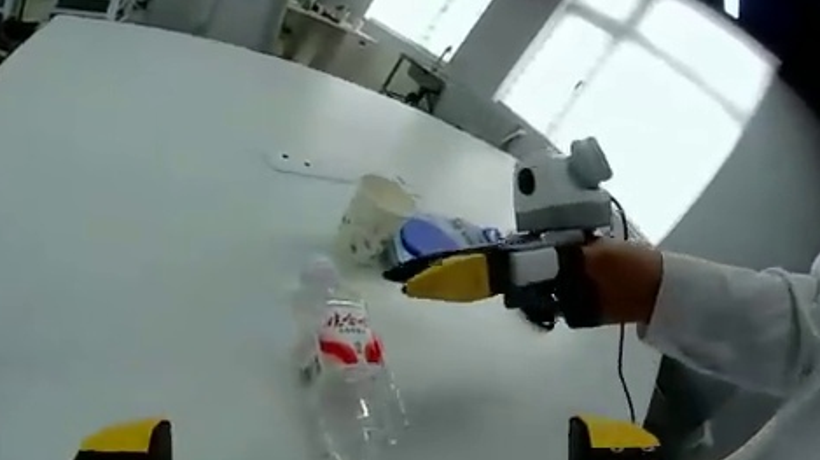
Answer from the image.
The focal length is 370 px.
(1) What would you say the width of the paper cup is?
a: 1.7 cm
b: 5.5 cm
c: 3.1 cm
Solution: b
